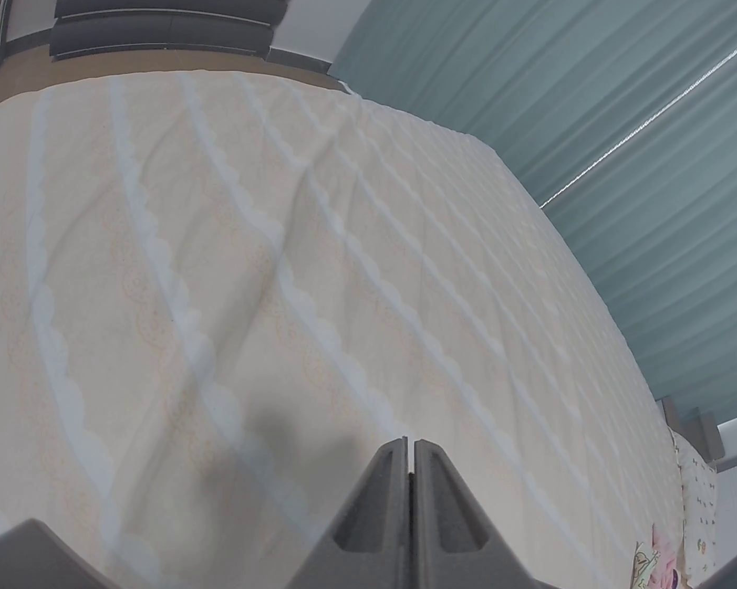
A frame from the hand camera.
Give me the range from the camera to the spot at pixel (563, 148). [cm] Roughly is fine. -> 99 centimetres
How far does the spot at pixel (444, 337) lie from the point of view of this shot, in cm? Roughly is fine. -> 24 centimetres
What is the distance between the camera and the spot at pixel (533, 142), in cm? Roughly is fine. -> 109 centimetres
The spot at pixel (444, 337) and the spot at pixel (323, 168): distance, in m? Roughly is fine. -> 0.21 metres
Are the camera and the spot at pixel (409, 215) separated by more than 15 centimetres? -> yes
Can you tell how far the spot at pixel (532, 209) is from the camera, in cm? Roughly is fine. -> 76 centimetres
